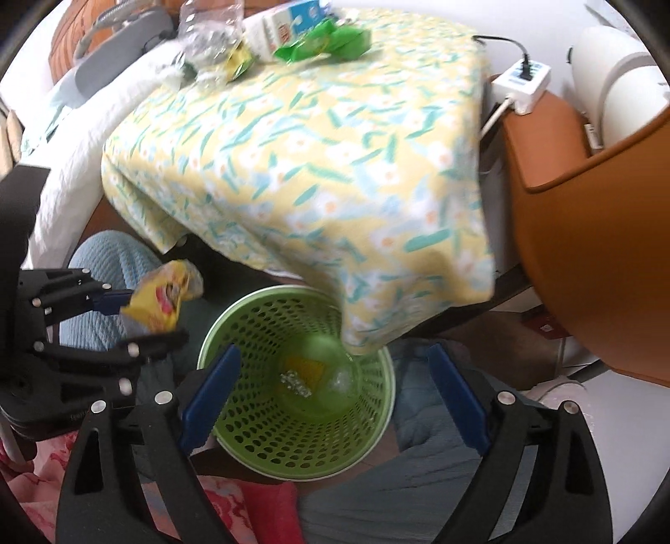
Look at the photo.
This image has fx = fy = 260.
Of the two, the green perforated basket located at (251, 419) and the crumpled yellow wrapper located at (163, 301), which is closest to the camera?

the crumpled yellow wrapper

Tell me if the foil scrap located at (297, 383) is beyond 270 millimeters from the camera.

yep

How far does the camera sit from the spot at pixel (348, 425) in mm?

398 millimeters

